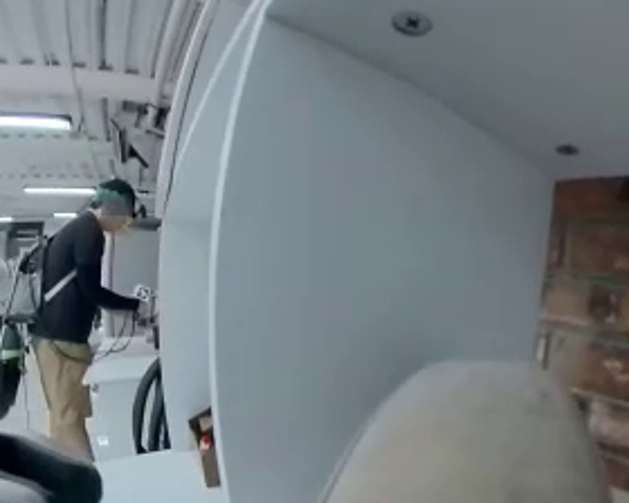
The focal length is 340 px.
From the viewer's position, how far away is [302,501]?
0.134 meters

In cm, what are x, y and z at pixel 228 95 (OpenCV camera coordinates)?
(-6.2, -10.5, 25.1)

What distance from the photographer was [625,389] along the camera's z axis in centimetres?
19.7

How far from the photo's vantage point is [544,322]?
29.2cm

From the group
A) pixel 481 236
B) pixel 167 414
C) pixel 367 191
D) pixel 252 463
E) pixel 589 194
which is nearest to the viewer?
pixel 252 463

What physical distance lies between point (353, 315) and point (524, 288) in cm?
14.2

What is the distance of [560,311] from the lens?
279 millimetres

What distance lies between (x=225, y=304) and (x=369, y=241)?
6.6cm

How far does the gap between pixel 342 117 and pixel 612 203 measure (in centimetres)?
27.5

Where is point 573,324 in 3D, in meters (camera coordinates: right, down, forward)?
(0.248, 0.058, 0.262)

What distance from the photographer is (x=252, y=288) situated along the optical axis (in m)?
0.137

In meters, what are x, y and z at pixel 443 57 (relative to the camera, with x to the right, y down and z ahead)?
(0.048, -0.088, 0.144)

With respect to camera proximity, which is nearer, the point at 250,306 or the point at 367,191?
the point at 250,306

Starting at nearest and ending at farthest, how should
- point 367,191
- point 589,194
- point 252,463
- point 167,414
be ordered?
point 252,463
point 367,191
point 589,194
point 167,414

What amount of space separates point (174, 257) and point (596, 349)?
2.590 ft

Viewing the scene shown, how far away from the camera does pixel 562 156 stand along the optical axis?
188 mm

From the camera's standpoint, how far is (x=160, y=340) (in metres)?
0.764

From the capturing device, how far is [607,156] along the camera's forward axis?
16.5 cm

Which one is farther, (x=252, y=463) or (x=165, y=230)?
(x=165, y=230)

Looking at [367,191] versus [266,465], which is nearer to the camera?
[266,465]

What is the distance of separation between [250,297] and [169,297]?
0.710 metres

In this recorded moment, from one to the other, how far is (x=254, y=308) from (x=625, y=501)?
0.853 ft

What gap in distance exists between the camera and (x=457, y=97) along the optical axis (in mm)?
170
